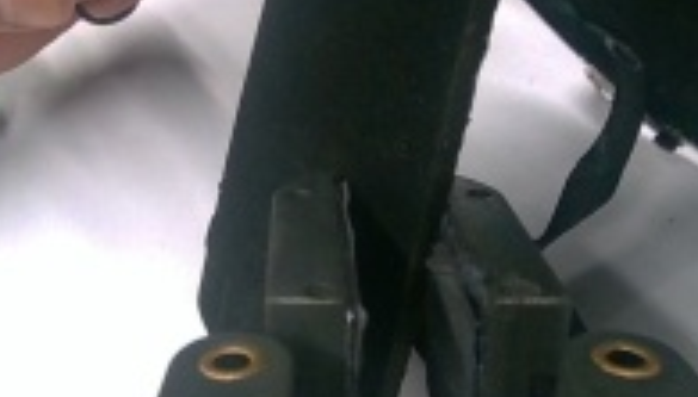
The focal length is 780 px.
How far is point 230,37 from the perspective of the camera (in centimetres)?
25.9

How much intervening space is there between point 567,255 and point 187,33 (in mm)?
159

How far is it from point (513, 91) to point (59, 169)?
0.147 meters

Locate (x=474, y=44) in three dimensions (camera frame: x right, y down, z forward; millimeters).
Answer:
(13, -16, 81)

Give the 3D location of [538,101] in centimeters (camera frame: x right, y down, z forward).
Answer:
(4.7, -2.4, 19.6)

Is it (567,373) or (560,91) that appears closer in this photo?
(567,373)

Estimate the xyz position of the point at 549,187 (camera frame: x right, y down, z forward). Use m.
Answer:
(0.046, -0.003, 0.181)

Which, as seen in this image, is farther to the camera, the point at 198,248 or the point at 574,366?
the point at 198,248

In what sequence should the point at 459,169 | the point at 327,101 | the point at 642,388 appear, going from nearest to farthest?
the point at 642,388, the point at 327,101, the point at 459,169

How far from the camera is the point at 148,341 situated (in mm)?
197

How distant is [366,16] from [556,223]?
9.1 cm

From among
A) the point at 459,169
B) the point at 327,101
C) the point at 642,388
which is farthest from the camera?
the point at 459,169

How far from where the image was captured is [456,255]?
8.5cm

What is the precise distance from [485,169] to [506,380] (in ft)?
0.400

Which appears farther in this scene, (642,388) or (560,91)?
(560,91)

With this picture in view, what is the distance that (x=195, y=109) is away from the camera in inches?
9.62

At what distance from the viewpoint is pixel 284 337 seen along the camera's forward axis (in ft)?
0.239

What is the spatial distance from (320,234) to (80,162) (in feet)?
0.608

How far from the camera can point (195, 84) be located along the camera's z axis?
0.251m

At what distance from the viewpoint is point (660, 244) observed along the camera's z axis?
16.4 centimetres

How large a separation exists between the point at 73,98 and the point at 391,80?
212 millimetres

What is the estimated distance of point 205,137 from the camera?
23.4 cm

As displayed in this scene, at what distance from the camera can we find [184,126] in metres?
0.241
